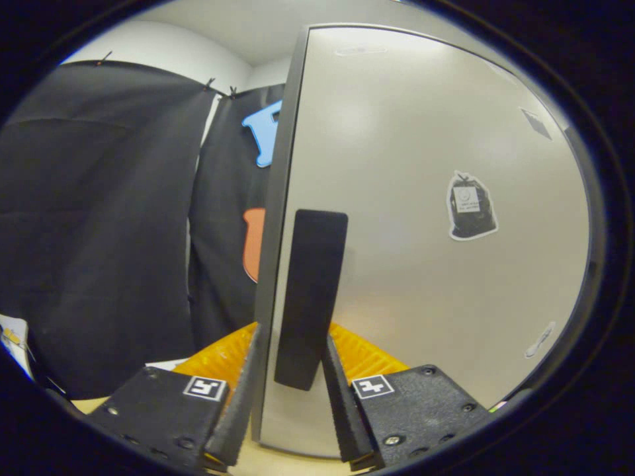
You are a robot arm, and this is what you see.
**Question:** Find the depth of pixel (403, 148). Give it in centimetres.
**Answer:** 12 centimetres

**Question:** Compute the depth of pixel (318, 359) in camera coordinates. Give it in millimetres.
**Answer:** 124 millimetres

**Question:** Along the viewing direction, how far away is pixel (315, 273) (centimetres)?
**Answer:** 12 centimetres

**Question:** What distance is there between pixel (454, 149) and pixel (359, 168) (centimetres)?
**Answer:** 7 centimetres

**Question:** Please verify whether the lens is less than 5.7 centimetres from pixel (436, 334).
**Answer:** No

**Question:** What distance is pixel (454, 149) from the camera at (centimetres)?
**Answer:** 11 centimetres

